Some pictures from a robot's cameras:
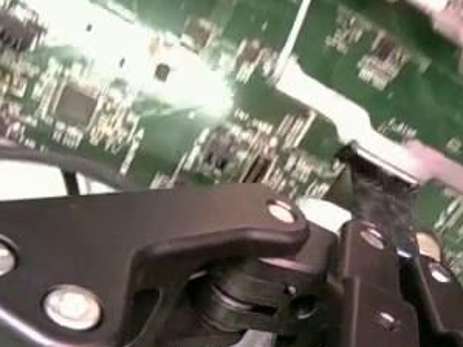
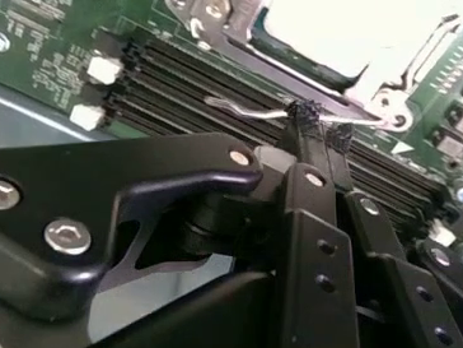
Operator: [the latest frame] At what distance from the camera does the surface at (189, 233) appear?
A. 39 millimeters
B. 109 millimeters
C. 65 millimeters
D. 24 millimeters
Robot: B.
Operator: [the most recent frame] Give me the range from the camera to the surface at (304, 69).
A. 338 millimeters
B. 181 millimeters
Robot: B.
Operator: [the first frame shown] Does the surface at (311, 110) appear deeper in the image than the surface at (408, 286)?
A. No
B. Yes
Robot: B.
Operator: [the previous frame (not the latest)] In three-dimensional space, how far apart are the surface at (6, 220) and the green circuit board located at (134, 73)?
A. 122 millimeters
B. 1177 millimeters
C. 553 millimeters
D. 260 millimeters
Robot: A.
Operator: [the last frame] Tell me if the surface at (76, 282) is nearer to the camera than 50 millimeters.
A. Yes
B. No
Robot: B.
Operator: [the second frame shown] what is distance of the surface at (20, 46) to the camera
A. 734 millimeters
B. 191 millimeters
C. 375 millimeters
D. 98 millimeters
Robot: B.
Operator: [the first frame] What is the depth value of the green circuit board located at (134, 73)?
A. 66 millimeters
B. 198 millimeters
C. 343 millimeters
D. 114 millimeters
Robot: B.
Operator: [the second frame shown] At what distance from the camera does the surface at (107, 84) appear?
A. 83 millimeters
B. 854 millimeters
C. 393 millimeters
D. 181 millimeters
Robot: D.
